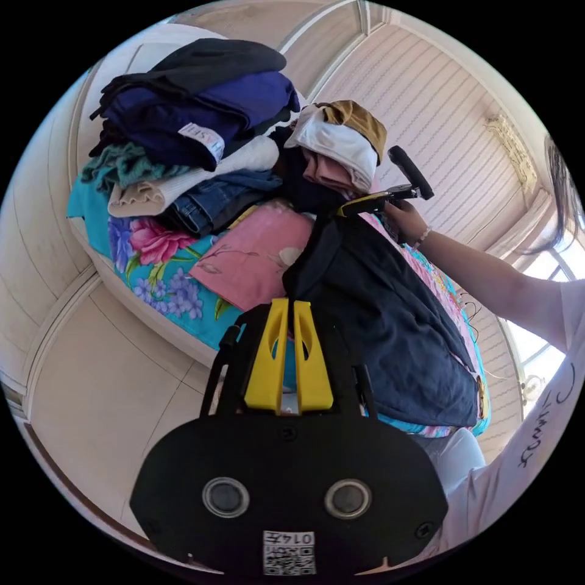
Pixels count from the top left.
**Out of the surface at (166,275) and the surface at (167,350), which is closer in?**
the surface at (166,275)

**What's the distance from my viewpoint to the surface at (163,265)? A rough figure will do.**
213 millimeters

**Please identify which of the surface at (160,367) and the surface at (170,297) is nearest the camera.**
the surface at (170,297)

**Nearer to camera: the surface at (427,333), or the surface at (244,377)?**
the surface at (244,377)

